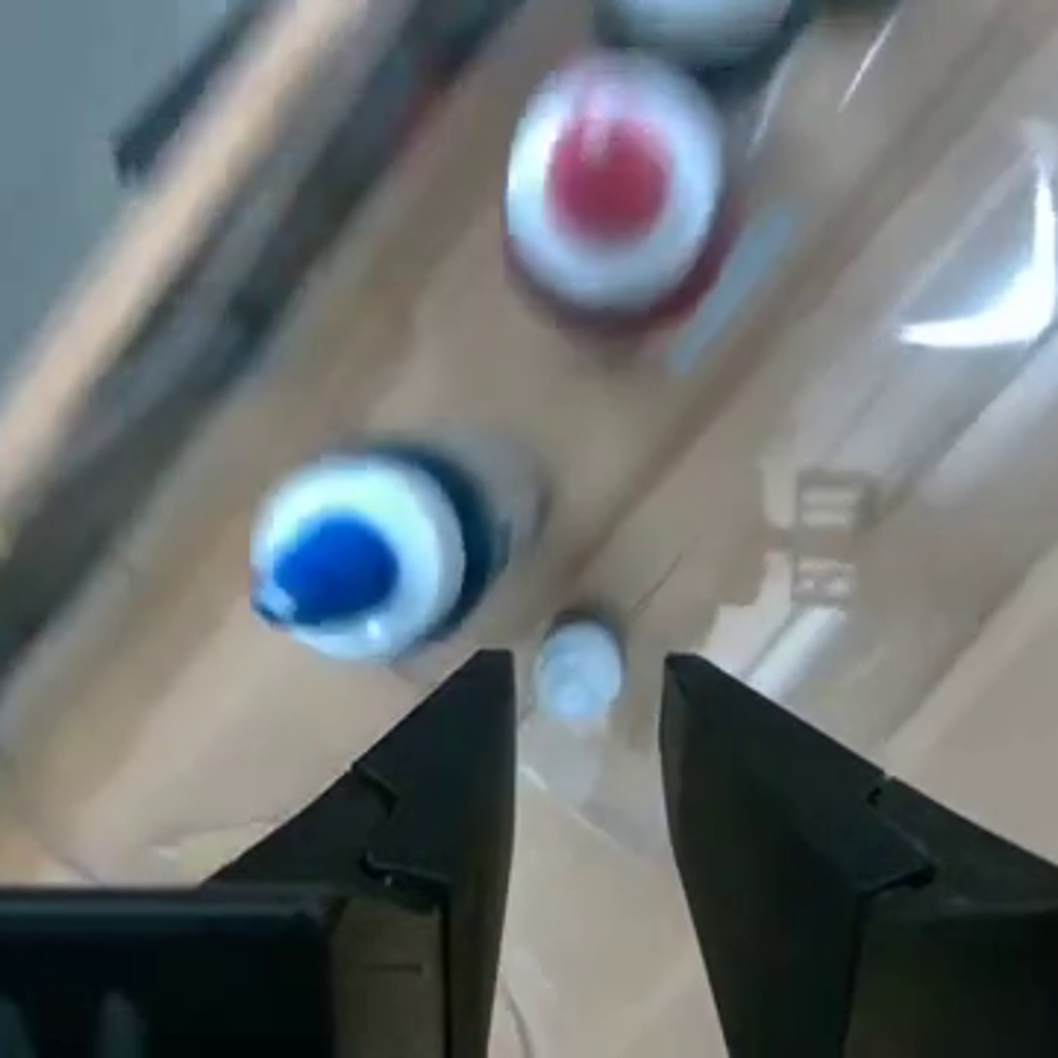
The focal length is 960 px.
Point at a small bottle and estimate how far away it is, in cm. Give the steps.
Position in the image: (615, 195)
Opposite edges: (506, 192), (730, 192)
Span in the image = 730 - 506 = 224 px
Physical span ≈ 2.9 cm
Distance from the camera = focal length × physical span / span in the image = 960 × 2.9 / 224 = 12.4 cm
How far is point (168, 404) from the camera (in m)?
0.229
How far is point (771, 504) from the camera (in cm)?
21.6
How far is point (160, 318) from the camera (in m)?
0.219
